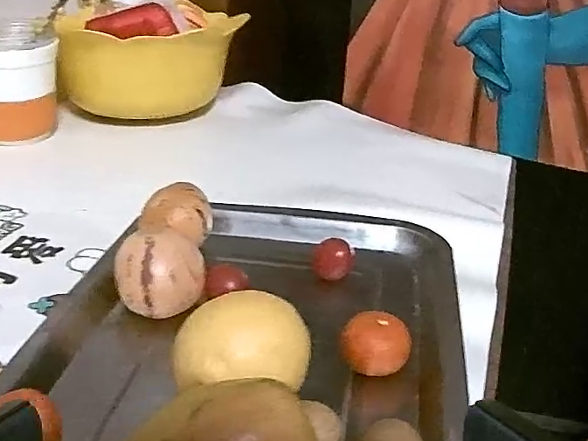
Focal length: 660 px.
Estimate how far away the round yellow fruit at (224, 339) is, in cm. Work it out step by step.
Physical size ≈ 5.5 cm
Opposite edges: (176, 339), (309, 341)
Size in pixels = sqrt((309 - 176)^2 + (341 - 339)^2) = 133 px
Depth = focal length * physical size / size in pixels = 660 * 5.5 / 133 = 27.3 cm
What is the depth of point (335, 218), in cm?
43.6
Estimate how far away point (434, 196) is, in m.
0.538
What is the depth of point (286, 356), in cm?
25.9
